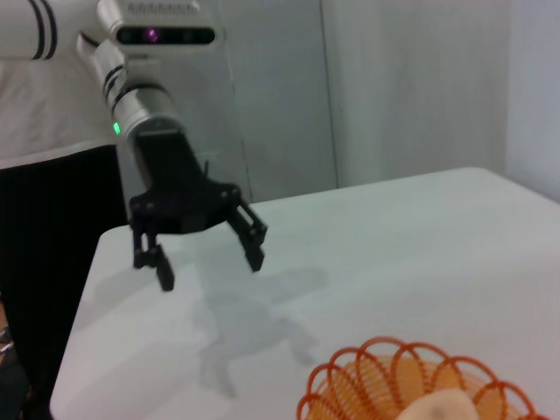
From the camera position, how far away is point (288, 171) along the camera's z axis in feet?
7.96

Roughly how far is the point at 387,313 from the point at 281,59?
1.90 metres

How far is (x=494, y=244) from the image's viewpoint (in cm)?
63.0

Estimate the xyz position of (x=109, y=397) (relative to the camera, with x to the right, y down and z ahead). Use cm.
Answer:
(-13.9, 15.3, 44.3)

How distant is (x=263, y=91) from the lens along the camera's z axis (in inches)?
90.28

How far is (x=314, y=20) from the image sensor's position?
221.5 cm

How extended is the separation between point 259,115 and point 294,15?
42.9 centimetres

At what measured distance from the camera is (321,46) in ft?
7.40

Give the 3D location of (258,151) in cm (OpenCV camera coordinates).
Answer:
(-9.4, -25.9, 237.3)

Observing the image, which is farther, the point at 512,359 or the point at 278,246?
the point at 278,246

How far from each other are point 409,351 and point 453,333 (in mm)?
126

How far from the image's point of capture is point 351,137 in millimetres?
2094

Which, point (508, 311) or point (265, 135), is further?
point (265, 135)

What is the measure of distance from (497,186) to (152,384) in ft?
1.91

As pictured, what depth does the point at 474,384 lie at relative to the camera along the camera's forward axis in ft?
1.15

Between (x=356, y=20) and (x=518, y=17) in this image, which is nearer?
(x=518, y=17)

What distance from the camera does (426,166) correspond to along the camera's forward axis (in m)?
1.45
